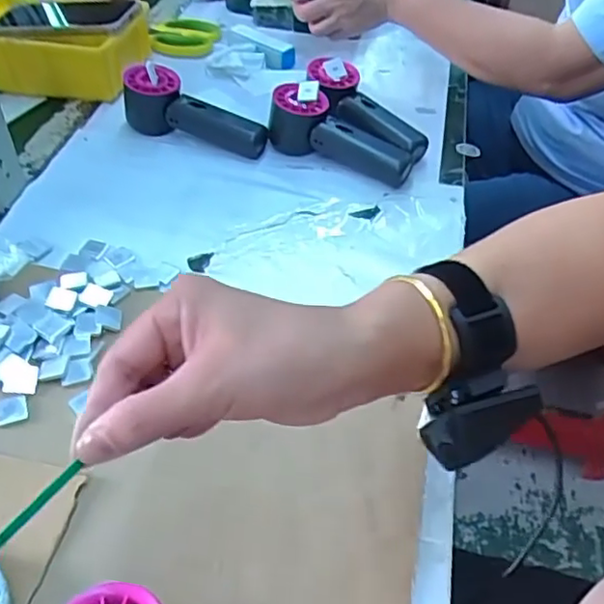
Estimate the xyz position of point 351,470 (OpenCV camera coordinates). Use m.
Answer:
(0.033, 0.112, 0.420)

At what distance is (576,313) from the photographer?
0.36 meters

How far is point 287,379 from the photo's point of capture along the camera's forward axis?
0.28 m

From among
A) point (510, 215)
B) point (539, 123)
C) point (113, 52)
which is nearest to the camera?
point (113, 52)

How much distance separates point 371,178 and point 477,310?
342 mm

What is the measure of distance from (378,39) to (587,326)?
59.8 cm

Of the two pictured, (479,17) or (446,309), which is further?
(479,17)

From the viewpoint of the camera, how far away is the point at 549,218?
37.4 centimetres

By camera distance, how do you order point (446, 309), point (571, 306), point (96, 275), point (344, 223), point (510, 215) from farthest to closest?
point (510, 215) → point (344, 223) → point (96, 275) → point (571, 306) → point (446, 309)

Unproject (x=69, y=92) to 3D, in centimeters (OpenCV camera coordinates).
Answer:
(-26.4, -23.9, 71.6)

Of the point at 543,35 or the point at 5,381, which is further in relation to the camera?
the point at 543,35

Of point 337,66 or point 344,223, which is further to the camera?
point 337,66

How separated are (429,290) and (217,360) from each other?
117mm

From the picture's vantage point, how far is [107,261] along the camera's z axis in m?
0.54

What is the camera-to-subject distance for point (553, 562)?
1.12 m

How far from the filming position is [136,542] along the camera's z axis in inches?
14.54

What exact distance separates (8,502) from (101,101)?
488 millimetres

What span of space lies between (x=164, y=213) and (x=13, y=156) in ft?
0.46

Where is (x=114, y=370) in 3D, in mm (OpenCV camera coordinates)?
(-87, 31, 290)

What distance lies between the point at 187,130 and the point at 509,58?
361 mm

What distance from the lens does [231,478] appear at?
0.40 meters

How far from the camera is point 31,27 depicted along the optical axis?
27.88 inches

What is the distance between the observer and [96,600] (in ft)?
1.00
